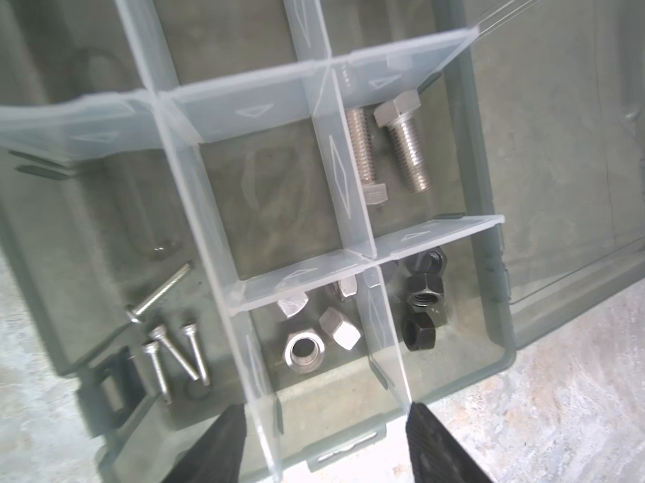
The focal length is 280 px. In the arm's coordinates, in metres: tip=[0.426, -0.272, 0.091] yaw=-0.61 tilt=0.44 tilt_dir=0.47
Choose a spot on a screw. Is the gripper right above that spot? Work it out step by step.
Screw: pixel (131, 311)
Where the gripper would land: (299, 340)
Offset right in the picture ≈ -0.088 m
Offset up in the picture ≈ 0.021 m
Picture right, in the arm's axes = (cos(yaw), sin(yaw)) = (cos(-0.61), sin(-0.61)) = (0.820, -0.573)
Picture up, in the arm's axes = (-sin(yaw), cos(yaw)) = (0.573, 0.820)
Move = offset right · picture right + offset up · picture up = -0.088 · (0.820, -0.573) + 0.021 · (0.573, 0.820) = (-0.060, 0.068) m
Target = tip + move = (0.426, -0.272) + (-0.060, 0.068) = (0.366, -0.204) m
Distance to move = √((-0.060)² + 0.068²) = 0.091 m
Lined up (within 0.02 m)? 0.091 ≥ 0.02, so no
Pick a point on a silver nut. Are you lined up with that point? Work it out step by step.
Silver nut: pixel (336, 324)
Where the gripper would land: (299, 340)
Offset right in the picture ≈ 0.021 m
Offset up in the picture ≈ 0.008 m
Picture right, in the arm's axes = (cos(yaw), sin(yaw)) = (cos(-0.61), sin(-0.61)) = (0.820, -0.573)
Picture up, in the arm's axes = (-sin(yaw), cos(yaw)) = (0.573, 0.820)
Move = offset right · picture right + offset up · picture up = 0.021 · (0.820, -0.573) + 0.008 · (0.573, 0.820) = (0.022, -0.005) m
Target = tip + move = (0.426, -0.272) + (0.022, -0.005) = (0.448, -0.277) m
Distance to move = √(0.022² + (-0.005)²) = 0.023 m
Lined up (within 0.02 m)? 0.023 ≥ 0.02, so no
